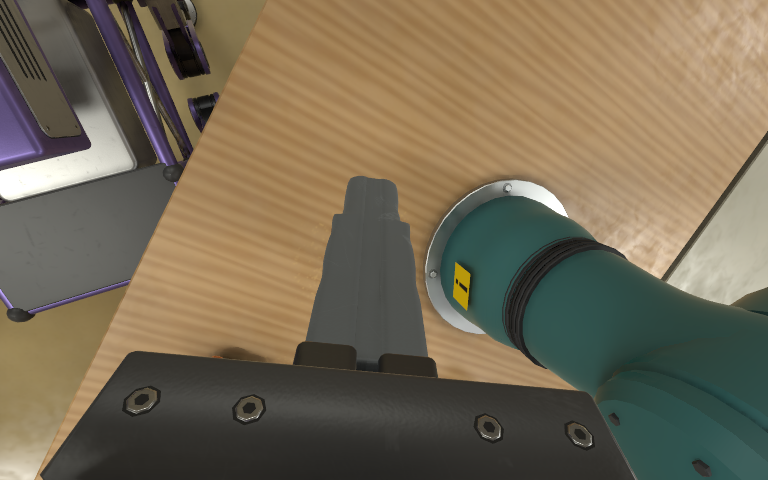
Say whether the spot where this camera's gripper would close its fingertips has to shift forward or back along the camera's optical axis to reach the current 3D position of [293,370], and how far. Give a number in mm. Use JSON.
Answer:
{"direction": "back", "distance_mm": 106}

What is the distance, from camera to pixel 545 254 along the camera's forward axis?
1.271ft

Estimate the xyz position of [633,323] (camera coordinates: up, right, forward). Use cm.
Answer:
(-6.6, 19.8, 29.0)

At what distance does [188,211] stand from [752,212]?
935 millimetres

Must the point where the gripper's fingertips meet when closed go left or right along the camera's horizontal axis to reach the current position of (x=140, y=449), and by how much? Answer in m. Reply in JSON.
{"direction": "left", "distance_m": 0.026}

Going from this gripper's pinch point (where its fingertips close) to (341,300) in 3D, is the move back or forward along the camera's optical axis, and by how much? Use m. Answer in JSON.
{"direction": "back", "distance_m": 0.076}

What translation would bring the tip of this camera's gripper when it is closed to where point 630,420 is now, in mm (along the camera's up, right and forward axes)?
(-137, 165, 68)

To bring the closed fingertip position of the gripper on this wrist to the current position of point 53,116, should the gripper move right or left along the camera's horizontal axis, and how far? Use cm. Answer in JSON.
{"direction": "left", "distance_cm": 25.5}

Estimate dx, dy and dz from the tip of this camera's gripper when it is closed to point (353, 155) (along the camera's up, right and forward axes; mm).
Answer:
(83, -31, 280)

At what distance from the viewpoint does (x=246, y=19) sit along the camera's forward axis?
1.002 metres

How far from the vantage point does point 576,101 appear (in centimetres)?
50.5

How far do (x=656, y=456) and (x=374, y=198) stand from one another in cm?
23.6

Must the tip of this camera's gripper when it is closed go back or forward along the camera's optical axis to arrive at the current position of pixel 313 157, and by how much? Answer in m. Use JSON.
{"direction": "forward", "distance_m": 0.268}

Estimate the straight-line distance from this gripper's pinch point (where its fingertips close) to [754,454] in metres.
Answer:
0.227

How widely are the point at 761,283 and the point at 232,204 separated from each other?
1.005 metres

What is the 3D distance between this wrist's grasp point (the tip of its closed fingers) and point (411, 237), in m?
0.338

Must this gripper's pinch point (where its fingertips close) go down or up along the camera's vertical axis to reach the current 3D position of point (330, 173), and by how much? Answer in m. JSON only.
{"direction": "up", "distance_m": 0.060}

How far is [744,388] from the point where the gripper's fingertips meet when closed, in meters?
0.231

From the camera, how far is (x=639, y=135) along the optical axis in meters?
0.551

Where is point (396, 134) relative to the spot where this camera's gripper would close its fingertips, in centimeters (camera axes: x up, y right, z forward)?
(11.0, 2.1, 28.6)
